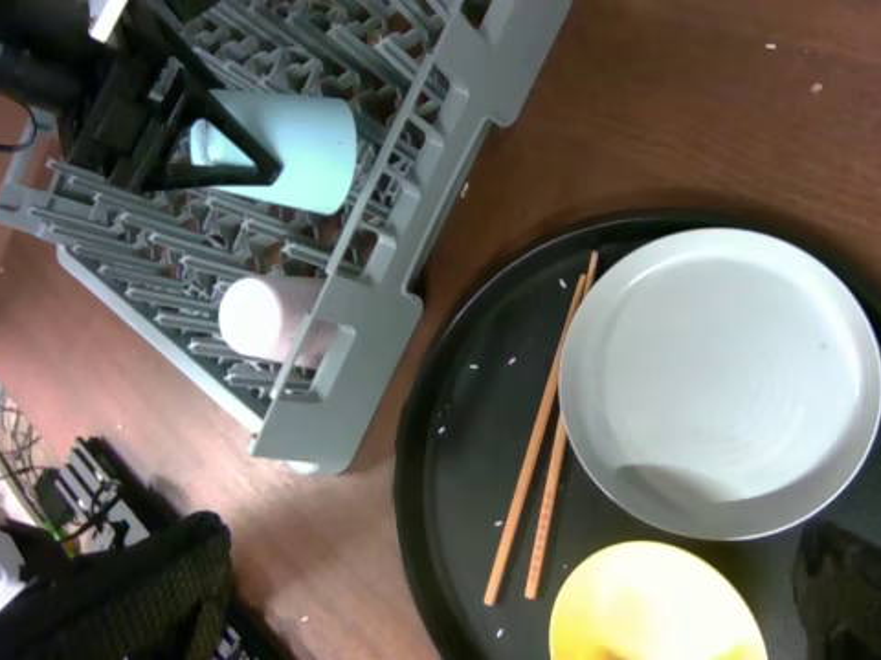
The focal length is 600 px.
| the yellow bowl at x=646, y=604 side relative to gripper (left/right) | right |
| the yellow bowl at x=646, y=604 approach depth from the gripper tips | 19.2 centimetres |
